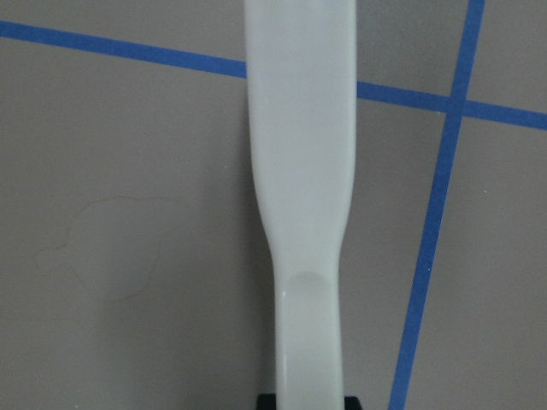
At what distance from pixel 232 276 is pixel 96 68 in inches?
6.22

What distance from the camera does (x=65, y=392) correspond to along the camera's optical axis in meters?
0.26

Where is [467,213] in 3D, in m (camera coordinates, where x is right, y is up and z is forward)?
(0.121, -0.006, 0.246)

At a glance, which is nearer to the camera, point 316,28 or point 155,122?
point 316,28

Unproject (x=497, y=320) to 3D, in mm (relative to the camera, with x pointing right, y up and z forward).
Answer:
(140, -74, 248)

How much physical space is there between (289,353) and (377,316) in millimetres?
145

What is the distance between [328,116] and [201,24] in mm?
172

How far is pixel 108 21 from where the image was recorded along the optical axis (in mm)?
250

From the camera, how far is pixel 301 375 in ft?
0.40

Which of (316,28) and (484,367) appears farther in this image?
(484,367)

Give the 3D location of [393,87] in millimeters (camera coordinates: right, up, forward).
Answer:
(74, 72, 245)

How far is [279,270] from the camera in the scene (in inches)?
4.76

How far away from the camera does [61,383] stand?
0.26 metres

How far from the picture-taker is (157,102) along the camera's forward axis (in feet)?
0.82

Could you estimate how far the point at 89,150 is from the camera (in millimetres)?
253

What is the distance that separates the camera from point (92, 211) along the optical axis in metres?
0.26

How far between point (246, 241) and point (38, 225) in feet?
0.45

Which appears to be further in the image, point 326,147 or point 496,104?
point 496,104

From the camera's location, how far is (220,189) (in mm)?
251

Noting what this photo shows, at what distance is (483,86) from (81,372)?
31.4cm
